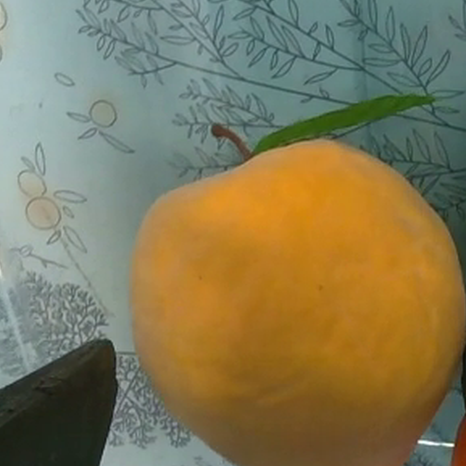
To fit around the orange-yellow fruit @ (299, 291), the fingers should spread 7.2 cm.
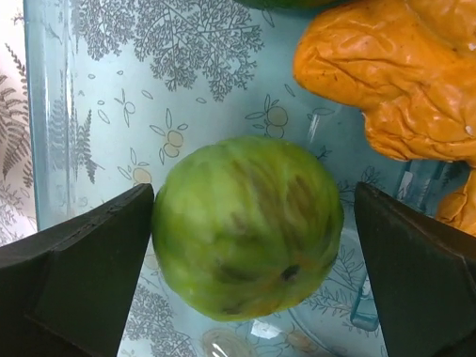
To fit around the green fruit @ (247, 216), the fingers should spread 6.9 cm.
